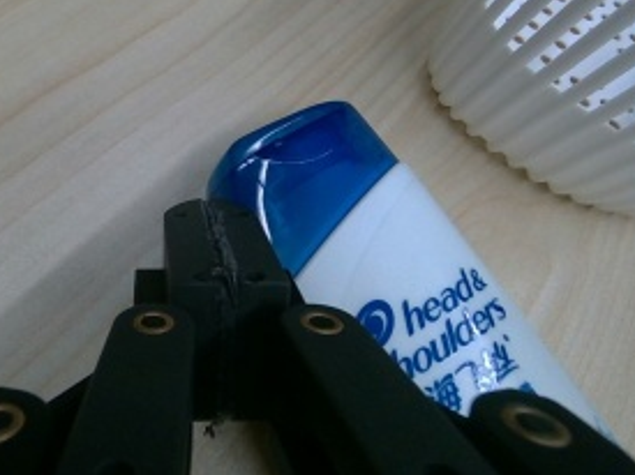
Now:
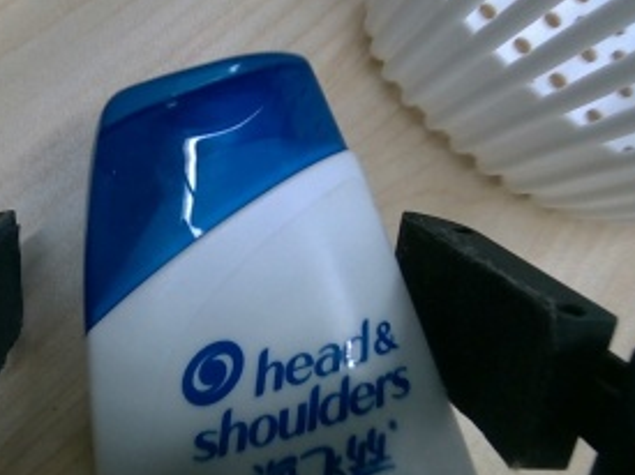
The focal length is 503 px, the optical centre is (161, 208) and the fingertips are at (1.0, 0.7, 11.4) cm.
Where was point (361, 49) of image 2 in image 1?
[429, 99]
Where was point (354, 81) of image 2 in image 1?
[428, 122]
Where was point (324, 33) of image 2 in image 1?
[400, 88]
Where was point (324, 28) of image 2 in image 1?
[400, 85]
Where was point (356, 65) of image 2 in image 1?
[428, 110]
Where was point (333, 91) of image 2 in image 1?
[413, 129]
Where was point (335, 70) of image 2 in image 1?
[413, 114]
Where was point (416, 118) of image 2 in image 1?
[480, 145]
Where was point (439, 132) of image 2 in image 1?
[498, 153]
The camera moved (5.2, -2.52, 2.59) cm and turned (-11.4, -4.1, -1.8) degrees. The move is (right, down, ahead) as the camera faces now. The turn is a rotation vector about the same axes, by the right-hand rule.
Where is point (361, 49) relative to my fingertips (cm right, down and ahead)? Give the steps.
Same point in image 1: (429, 99)
Lens distortion: small
With the camera's turn undone = (429, 99) rotated by (11.4, 4.1, 1.8) degrees = (503, -9)
Shift in x = 503 − 361 = 142 px
Pixels from centre = 503 − 161 = 342 px
Depth = (focal length × move right − pixels from centre × move ahead) / shift = (503 × 5.2 − 342 × 2.59) / 142 = (2615.6 − 885.78) / 142 = 1729.82 / 142 = 12.2 cm
Right of the camera = (x − centre x) × depth / focal length = (361 − 161) × 12.2 / 503 = 4.9 cm
Down from the camera = (y − centre y) × depth / focal length = (49 − 208) × 12.2 / 503 = -3.9 cm
Offset = (right, down, depth) − fingertips = (4.9, -3.9, 12.2) − (1.0, 0.7, 11.4) = (3.9, -4.6, 0.8) cm
Between the fingers? no
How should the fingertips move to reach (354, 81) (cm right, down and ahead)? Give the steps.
Same point in image 1: (428, 122)
Lens distortion: small
With the camera's turn undone = (428, 122) rotated by (11.4, 4.1, 1.8) degrees = (498, 18)
Shift in x = 498 − 354 = 144 px
Pixels from centre = 498 − 161 = 337 px
Depth = (focal length × move right − pixels from centre × move ahead) / shift = (503 × 5.2 − 337 × 2.59) / 144 = (2615.6 − 872.83) / 144 = 1742.77 / 144 = 12.1 cm
Right of the camera = (x − centre x) × depth / focal length = (354 − 161) × 12.1 / 503 = 4.6 cm
Down from the camera = (y − centre y) × depth / focal length = (81 − 208) × 12.1 / 503 = -3.1 cm
Offset = (right, down, depth) − fingertips = (4.6, -3.1, 12.1) − (1.0, 0.7, 11.4) = (3.6, -3.8, 0.7) cm
Between the fingers? no
